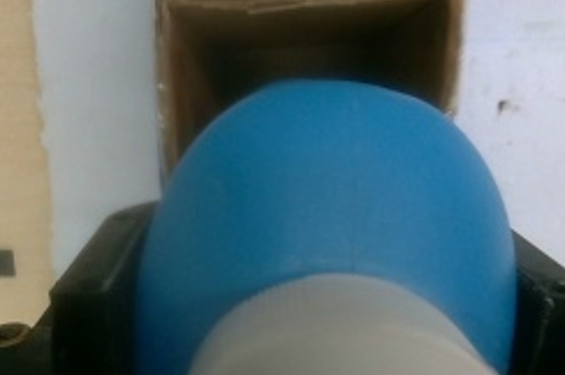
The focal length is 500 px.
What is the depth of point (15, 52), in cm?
35.5
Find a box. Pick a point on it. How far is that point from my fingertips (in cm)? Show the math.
Where the fingertips would meet: pixel (290, 255), depth ≈ 11.4 cm
Box: pixel (276, 12), depth ≈ 17.2 cm
Ahead = object depth - fingertip depth = 17.2 - 11.4 = 5.8 cm
Right of the fingertips ≈ 0.0 cm
Down from the fingertips ≈ -7.9 cm
Distance = √(ahead² + right² + down²) = √(5.8² + 0.0² + (-7.9)²) = 9.8 cm
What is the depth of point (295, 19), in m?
0.192
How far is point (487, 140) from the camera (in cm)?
32.4
